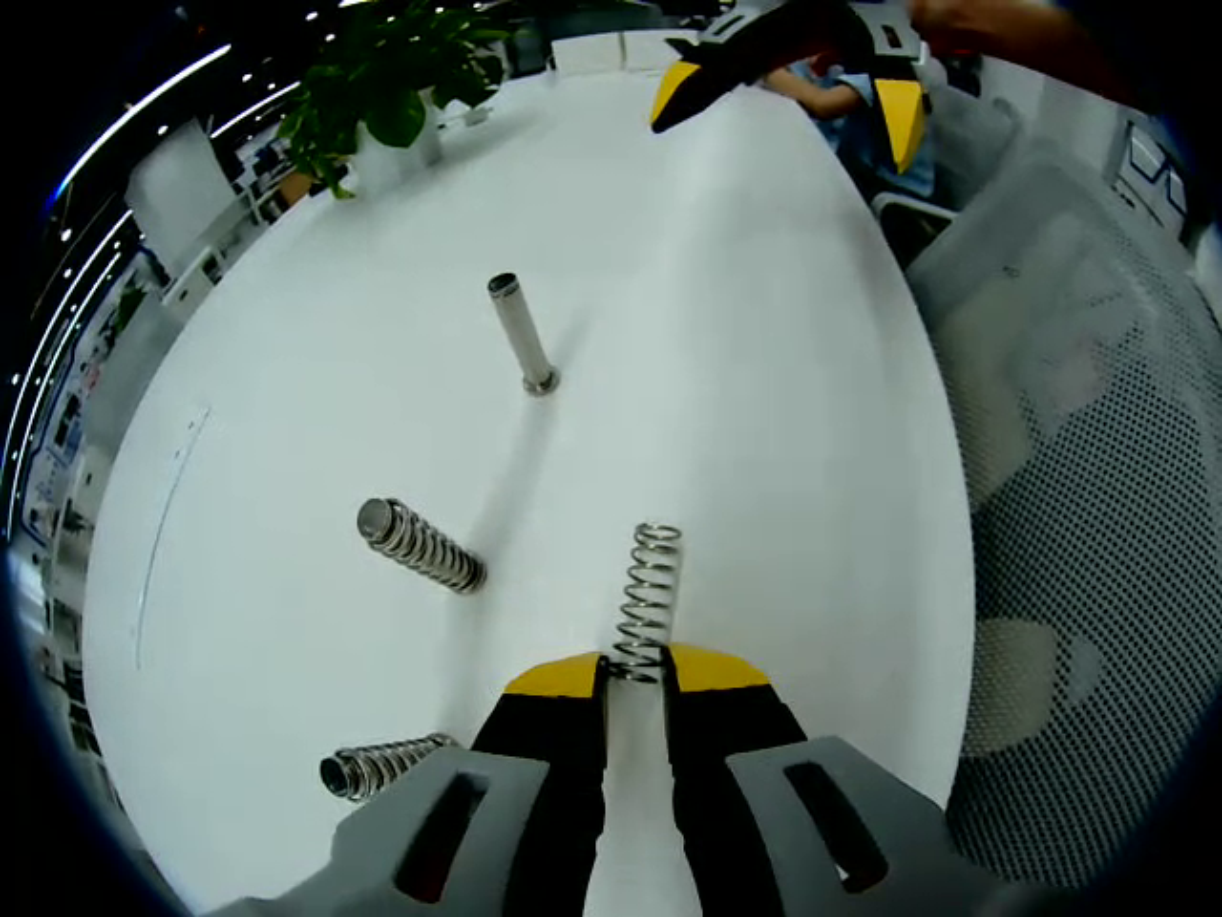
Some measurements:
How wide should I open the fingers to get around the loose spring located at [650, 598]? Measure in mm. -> 18 mm
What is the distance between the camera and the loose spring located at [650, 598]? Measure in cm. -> 13.3 cm
